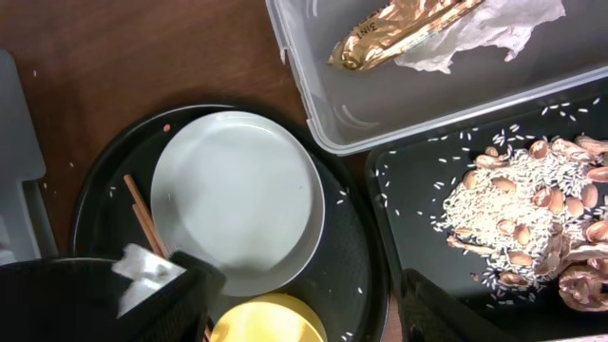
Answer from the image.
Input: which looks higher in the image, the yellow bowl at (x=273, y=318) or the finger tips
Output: the finger tips
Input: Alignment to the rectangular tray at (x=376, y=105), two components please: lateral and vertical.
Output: 6.9 cm to the right, 0.6 cm up
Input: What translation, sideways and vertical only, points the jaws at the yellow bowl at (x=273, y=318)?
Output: 3.1 cm to the left, 20.5 cm down
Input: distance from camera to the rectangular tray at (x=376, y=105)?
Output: 29.0 cm
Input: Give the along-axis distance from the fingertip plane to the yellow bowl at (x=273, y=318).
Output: 15.7 cm
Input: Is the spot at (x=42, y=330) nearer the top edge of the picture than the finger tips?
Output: no
